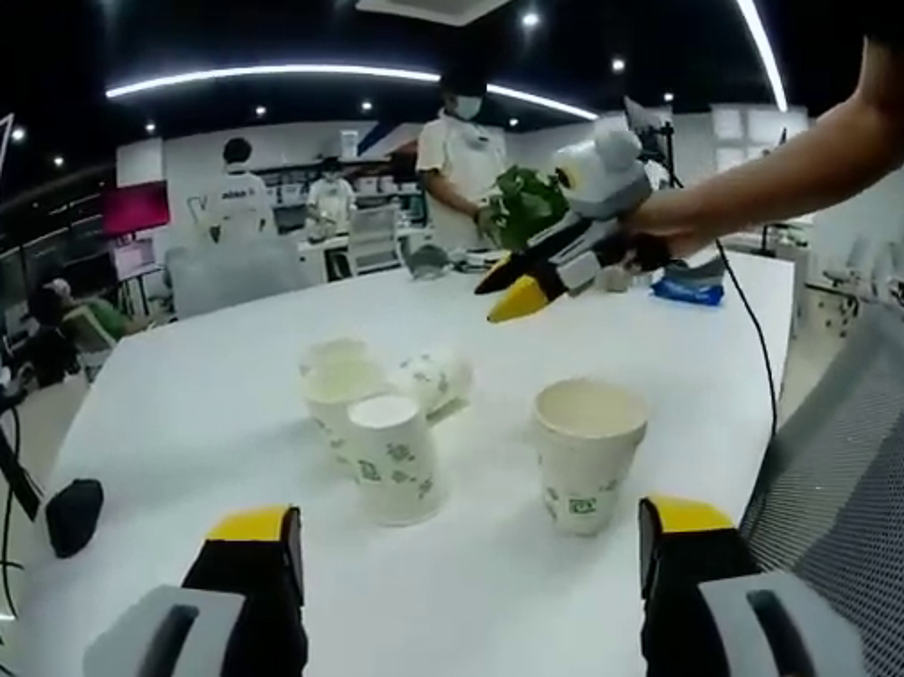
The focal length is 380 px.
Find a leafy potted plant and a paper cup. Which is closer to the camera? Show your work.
Leafy potted plant: pixel (527, 205), depth ≈ 80.5 cm
Paper cup: pixel (435, 377), depth ≈ 37.6 cm
Comparison: 37.6 < 80.5
Closer: paper cup
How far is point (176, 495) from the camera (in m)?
0.254
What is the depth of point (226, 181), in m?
1.868
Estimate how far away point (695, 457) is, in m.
0.284
